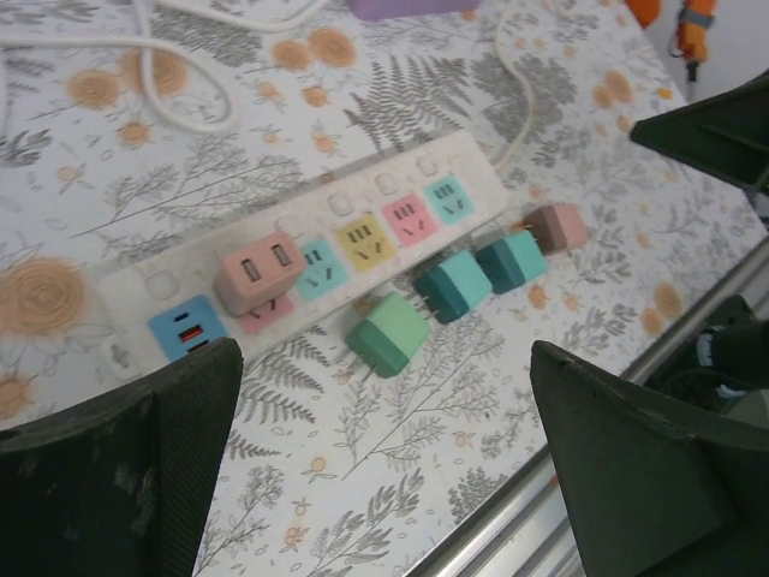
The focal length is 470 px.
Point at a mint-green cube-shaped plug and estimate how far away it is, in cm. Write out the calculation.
Position in the image: (388, 337)
Edges: (364, 362), (416, 310)
Size in the image = sqrt((416 - 364)^2 + (362 - 310)^2) = 74 px
Actual size: about 5.0 cm
Distance = focal length * actual size / size in the image = 470 * 5.0 / 74 = 31.8 cm
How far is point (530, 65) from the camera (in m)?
0.502
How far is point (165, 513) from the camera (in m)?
0.099
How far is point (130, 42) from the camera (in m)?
0.321
